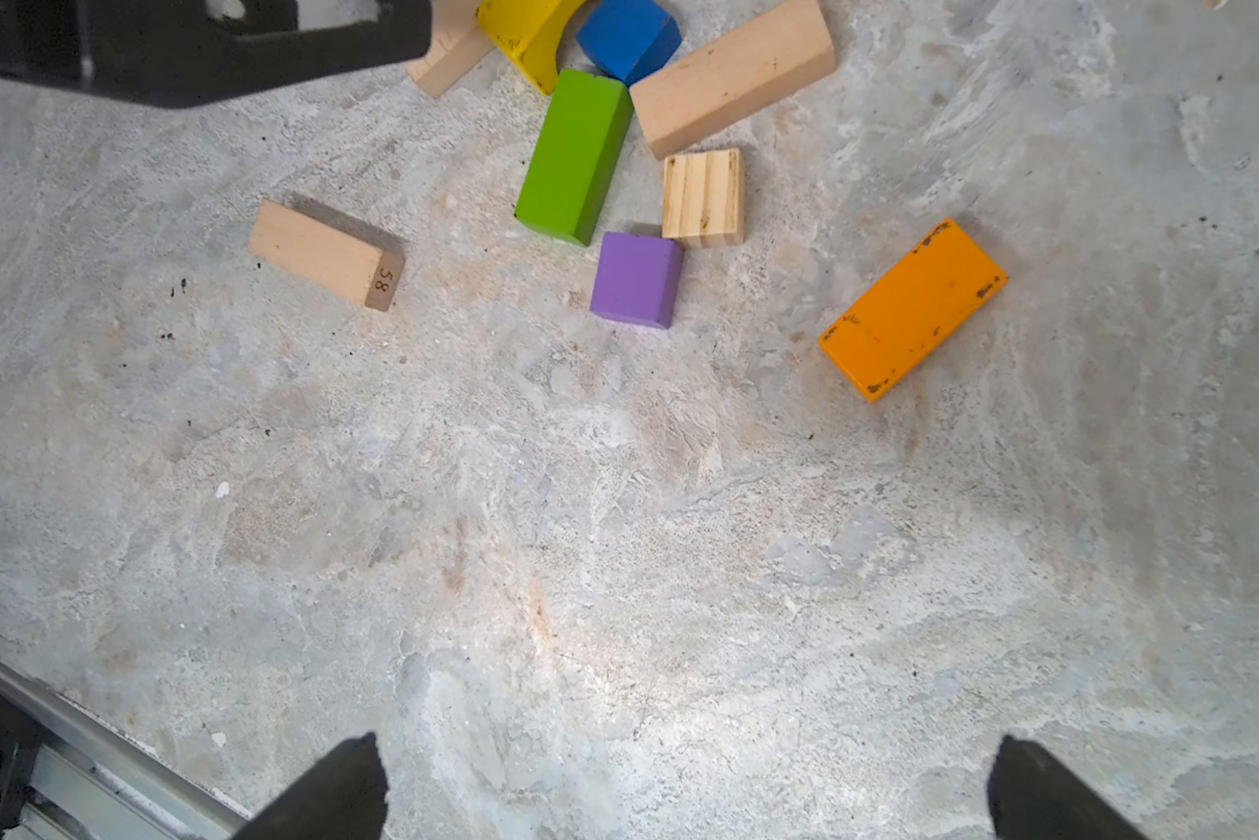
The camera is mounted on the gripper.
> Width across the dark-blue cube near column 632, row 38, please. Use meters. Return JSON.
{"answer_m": 0.034}
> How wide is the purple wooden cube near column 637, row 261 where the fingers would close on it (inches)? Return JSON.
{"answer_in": 1.2}
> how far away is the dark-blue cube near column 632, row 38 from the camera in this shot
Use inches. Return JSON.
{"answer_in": 9.6}
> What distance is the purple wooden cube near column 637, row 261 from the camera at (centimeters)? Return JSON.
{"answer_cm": 23.8}
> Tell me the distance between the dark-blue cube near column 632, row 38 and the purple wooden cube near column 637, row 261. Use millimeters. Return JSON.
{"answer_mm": 84}
